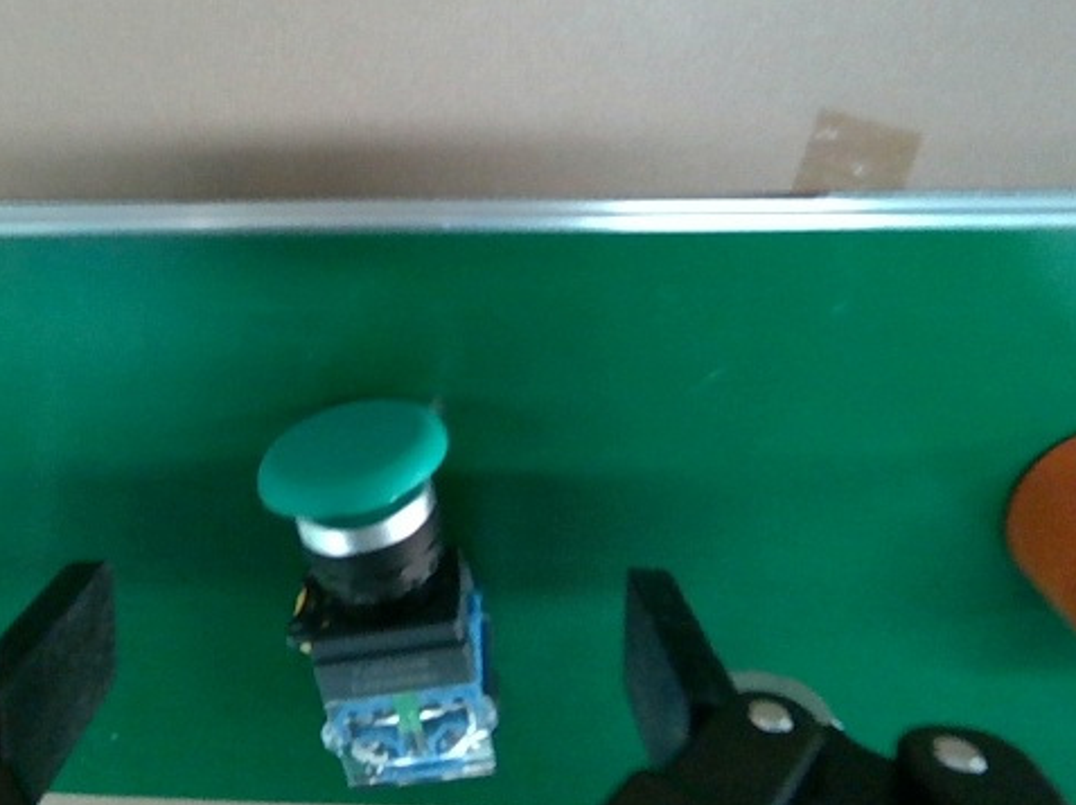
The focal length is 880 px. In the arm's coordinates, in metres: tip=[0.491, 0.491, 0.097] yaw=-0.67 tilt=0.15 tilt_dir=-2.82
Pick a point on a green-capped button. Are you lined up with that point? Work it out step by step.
Green-capped button: at (346, 463)
Where the gripper would land: (387, 543)
Offset right in the image ≈ -0.009 m
Offset up in the image ≈ 0.015 m
Image right, in the arm's axes = (cos(yaw), sin(yaw)) = (cos(-0.67), sin(-0.67)) = (0.784, -0.621)
Image up, in the arm's axes = (-sin(yaw), cos(yaw)) = (0.621, 0.784)
Move = offset right · image right + offset up · image up = -0.009 · (0.784, -0.621) + 0.015 · (0.621, 0.784) = (0.002, 0.017) m
New position = tip + move = (0.491, 0.491) + (0.002, 0.017) = (0.493, 0.508) m
Distance to move = √(0.002² + 0.017²) = 0.017 m
Lined up (within 0.02 m)? 0.017 < 0.02, so yes
